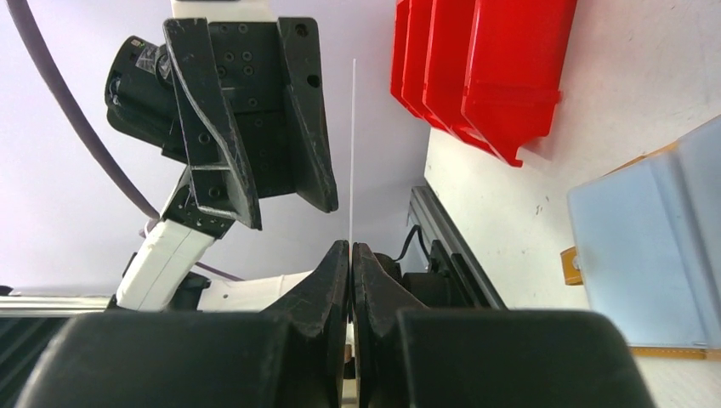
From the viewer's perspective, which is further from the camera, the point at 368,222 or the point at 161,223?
the point at 368,222

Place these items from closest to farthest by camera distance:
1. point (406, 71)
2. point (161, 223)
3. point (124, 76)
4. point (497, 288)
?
1. point (124, 76)
2. point (161, 223)
3. point (497, 288)
4. point (406, 71)

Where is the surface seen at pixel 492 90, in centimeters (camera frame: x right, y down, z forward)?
(10.0, -8.4, 27.3)

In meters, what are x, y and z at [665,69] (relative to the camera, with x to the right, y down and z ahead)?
(0.166, -0.072, 0.197)

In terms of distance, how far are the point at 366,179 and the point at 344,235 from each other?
0.135m

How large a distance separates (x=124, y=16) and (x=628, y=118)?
682 millimetres

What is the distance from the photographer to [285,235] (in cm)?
77.6

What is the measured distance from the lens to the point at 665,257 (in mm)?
178

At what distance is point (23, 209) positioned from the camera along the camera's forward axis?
2.247 feet

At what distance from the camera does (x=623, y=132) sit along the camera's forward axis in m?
0.223

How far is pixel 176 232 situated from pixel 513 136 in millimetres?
320

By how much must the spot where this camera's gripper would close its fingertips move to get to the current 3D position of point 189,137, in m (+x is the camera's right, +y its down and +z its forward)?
(-0.088, -0.054, 0.049)

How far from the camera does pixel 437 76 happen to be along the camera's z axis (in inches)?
14.77

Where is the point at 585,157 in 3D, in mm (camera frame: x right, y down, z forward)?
(160, -32, 256)

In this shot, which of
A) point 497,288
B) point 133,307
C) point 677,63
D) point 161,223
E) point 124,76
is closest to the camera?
point 677,63

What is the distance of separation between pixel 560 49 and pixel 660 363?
0.218 m

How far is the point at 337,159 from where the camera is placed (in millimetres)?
711

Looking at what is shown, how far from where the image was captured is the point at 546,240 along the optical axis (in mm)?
301

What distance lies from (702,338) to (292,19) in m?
0.254

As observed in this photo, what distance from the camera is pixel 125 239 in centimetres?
73.2

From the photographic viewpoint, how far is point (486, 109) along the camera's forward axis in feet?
0.917

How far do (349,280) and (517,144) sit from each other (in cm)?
24.6

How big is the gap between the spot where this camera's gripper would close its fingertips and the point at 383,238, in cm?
65.9

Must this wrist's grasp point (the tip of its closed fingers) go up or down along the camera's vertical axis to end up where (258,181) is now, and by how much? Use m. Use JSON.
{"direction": "up", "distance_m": 0.031}

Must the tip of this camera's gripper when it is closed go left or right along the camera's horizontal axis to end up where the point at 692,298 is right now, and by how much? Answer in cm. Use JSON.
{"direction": "right", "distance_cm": 15.5}

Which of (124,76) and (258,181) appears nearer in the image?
(258,181)

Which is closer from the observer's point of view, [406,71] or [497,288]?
[497,288]
